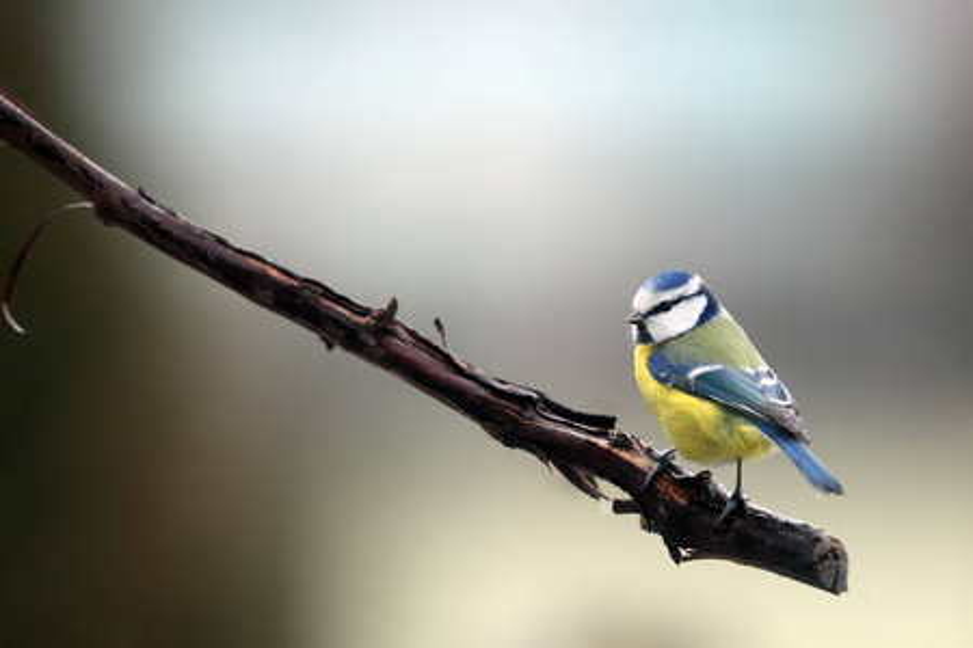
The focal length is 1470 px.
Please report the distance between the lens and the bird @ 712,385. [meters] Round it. Close to 0.57 m.
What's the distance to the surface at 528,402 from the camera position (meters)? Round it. It's roughly 0.50 m from the lens.
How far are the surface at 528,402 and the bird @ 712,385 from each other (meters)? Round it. Around 0.10 m.
